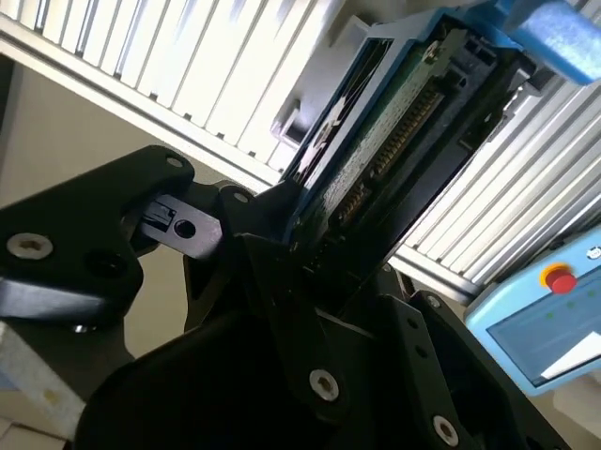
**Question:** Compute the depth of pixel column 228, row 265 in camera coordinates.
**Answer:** around 9.0 centimeters

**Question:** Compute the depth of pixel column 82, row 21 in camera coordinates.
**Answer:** around 36.2 centimeters

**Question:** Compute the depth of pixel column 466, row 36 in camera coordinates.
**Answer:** around 8.7 centimeters

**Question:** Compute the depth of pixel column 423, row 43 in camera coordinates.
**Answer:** around 10.0 centimeters

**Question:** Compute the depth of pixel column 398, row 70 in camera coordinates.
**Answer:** around 10.8 centimeters

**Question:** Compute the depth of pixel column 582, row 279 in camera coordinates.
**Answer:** around 45.8 centimeters

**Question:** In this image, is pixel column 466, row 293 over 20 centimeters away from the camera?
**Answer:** yes

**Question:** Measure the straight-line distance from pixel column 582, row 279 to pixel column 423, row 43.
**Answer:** around 49.2 centimeters

